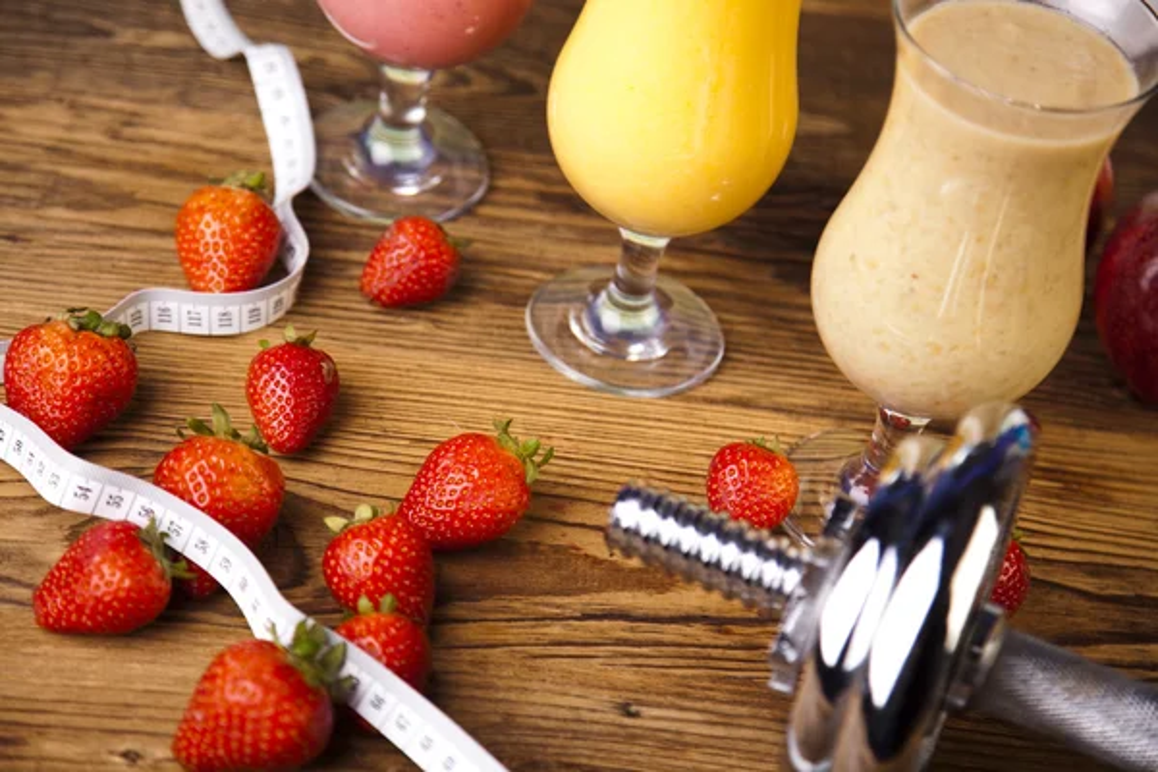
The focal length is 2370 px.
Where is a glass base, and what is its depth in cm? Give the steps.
Pixel: (624, 346)
Opposite edges: (527, 317), (722, 358)
Apparent span = √((722 - 527)² + (358 - 317)²) = 199 px
Physical span ≈ 6.6 cm
Distance from the camera = focal length · physical span / apparent span = 2370 · 6.6 / 199 = 78.6 cm
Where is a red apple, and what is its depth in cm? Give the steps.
Pixel: (1101, 203)
Opposite edges: (1089, 249), (1108, 157)
Apparent span = √((1108 - 1089)² + (249 - 157)²) = 94 px
Physical span ≈ 3.4 cm
Distance from the camera = focal length · physical span / apparent span = 2370 · 3.4 / 94 = 85.7 cm
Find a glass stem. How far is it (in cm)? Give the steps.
Pixel: (630, 303)
Opposite edges: (616, 356), (645, 236)
Apparent span = √((645 - 616)² + (356 - 236)²) = 123 px
Physical span ≈ 4.1 cm
Distance from the camera = focal length · physical span / apparent span = 2370 · 4.1 / 123 = 79.0 cm
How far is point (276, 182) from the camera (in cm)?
82.7
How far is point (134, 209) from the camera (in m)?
0.800
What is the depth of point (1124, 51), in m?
0.665
